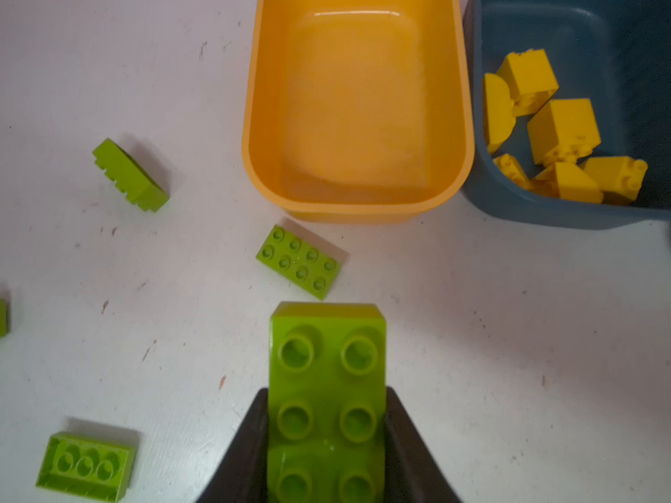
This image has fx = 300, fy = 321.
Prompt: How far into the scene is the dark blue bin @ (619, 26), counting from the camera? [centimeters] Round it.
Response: 28 cm

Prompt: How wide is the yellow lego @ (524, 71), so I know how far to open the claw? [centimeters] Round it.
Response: 4 cm

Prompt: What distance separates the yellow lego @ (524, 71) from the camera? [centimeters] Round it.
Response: 25 cm

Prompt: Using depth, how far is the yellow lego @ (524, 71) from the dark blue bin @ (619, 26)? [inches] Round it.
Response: 5 in

